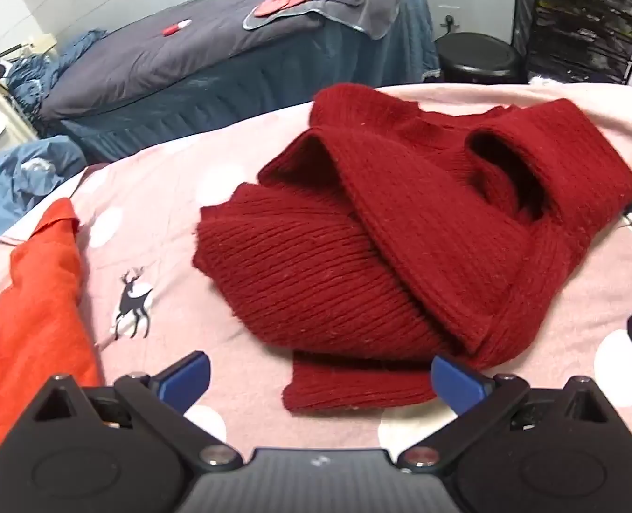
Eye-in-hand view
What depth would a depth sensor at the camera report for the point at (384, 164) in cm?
roughly 27.3 cm
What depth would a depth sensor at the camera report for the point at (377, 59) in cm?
roughly 77.4 cm
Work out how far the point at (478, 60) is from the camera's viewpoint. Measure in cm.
roughly 87.0 cm
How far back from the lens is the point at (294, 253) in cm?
roughly 26.9 cm
